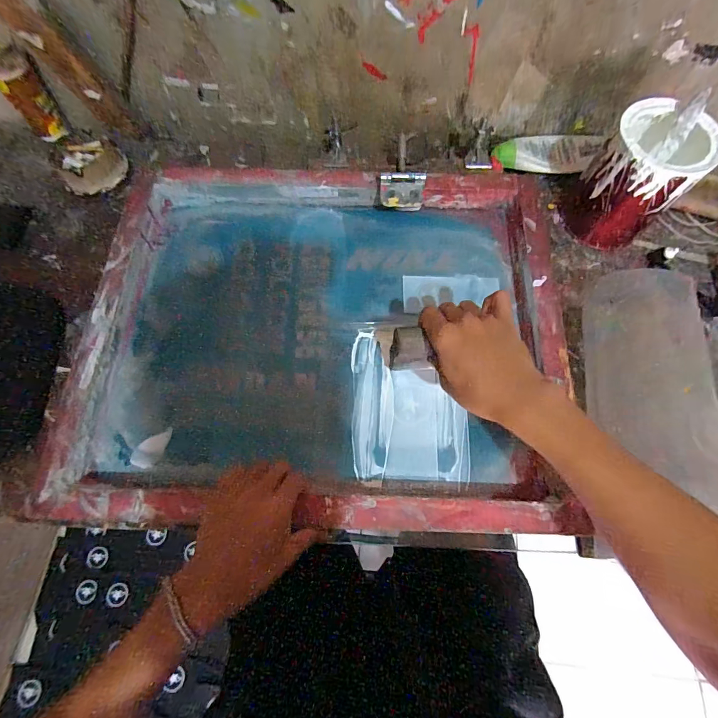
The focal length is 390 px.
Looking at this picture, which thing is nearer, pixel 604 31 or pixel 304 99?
pixel 604 31

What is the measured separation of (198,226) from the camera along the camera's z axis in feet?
1.790

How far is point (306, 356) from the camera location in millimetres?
482

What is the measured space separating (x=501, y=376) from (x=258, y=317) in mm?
314

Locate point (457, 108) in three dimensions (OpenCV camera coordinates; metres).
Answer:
(0.144, -0.365, 0.564)

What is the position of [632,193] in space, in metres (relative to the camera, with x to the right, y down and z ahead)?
(0.313, -0.189, 0.442)

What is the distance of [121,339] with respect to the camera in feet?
1.546

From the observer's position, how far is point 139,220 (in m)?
0.511

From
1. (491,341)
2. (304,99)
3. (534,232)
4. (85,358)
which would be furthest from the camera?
(304,99)

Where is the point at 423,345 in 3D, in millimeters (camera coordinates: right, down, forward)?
(63, -13, 378)

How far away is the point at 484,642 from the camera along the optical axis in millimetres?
441

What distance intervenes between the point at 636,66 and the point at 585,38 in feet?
0.269

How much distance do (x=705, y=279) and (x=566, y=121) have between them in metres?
0.293

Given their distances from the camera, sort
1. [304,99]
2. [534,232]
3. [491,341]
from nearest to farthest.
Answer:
[491,341] < [534,232] < [304,99]

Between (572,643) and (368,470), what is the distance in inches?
40.89

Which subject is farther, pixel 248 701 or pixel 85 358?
pixel 85 358

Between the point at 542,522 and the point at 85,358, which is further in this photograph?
the point at 85,358

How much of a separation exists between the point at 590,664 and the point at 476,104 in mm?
1304

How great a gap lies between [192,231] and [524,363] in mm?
469

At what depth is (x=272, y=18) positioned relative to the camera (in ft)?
1.577

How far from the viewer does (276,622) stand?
41.6 centimetres

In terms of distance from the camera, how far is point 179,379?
46.9cm

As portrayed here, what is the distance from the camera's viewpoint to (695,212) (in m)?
0.542
